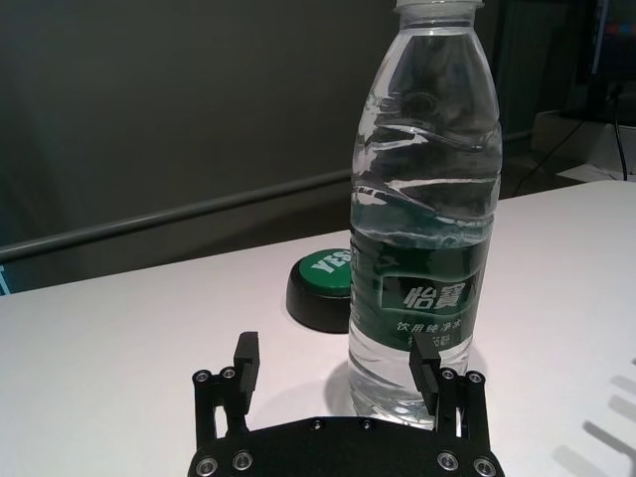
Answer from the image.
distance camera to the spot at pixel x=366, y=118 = 162 millimetres
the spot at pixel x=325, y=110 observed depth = 947 millimetres
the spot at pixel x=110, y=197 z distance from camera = 785 millimetres
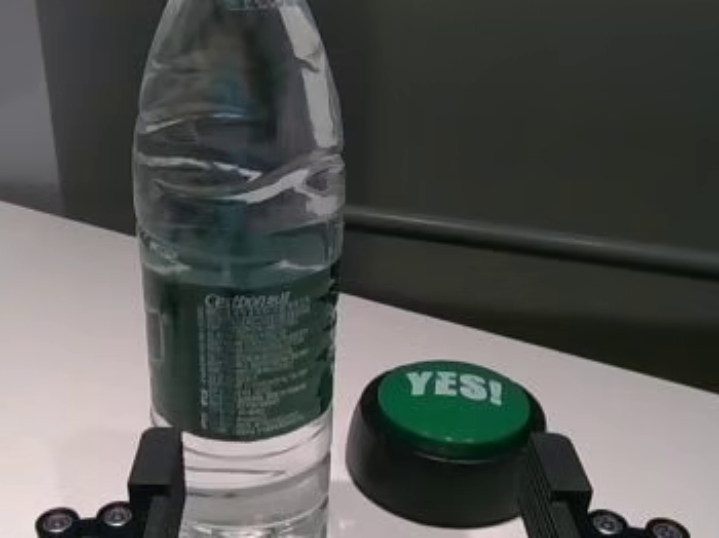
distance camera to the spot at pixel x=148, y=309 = 234 millimetres
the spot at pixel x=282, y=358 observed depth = 234 millimetres
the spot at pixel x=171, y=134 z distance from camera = 204 millimetres
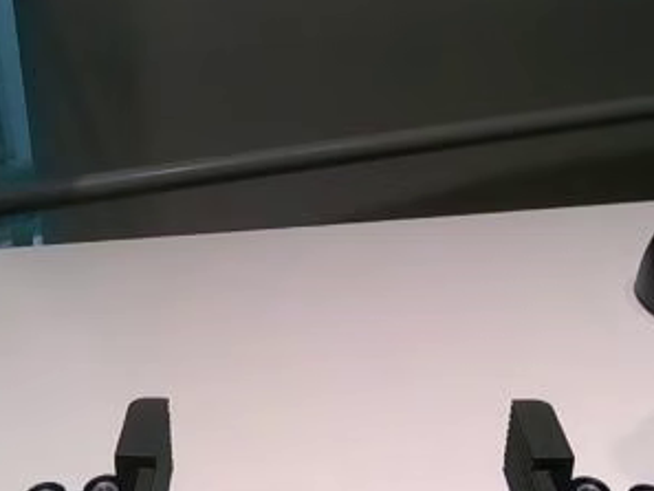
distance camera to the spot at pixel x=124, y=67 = 915 millimetres
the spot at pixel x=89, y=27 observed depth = 887 millimetres
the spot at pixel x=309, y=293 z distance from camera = 464 millimetres
